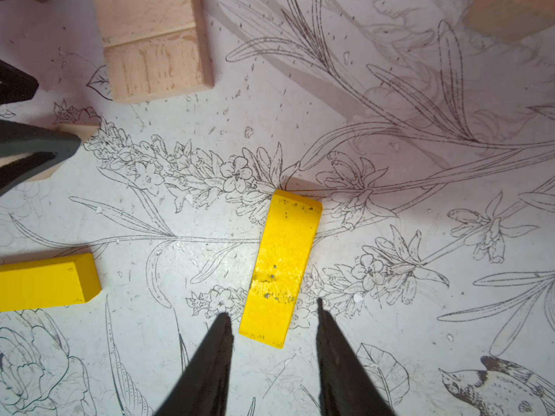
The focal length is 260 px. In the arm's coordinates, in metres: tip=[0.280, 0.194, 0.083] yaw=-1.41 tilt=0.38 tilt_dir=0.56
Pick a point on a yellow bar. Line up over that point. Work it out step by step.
Yellow bar: at (281, 265)
Spot straight below the gripper: (291, 258)
Gap right in the picture: about -0.006 m
Gap up in the picture: about -0.005 m
Picture right, in the arm's axes = (cos(yaw), sin(yaw)) = (cos(-1.41), sin(-1.41)) = (0.160, -0.987)
Picture up, in the arm's axes = (-sin(yaw), cos(yaw)) = (0.987, 0.160)
Move = gap right * picture right + gap up * picture up = -0.006 * (0.160, -0.987) + (-0.005) * (0.987, 0.160) = (-0.006, 0.005) m
Target = tip + move = (0.280, 0.194) + (-0.006, 0.005) = (0.274, 0.199) m
Distance to move = sqrt((-0.006)^2 + 0.005^2) = 0.008 m
Lined up before moving (within 0.02 m)? 0.008 < 0.02, so yes
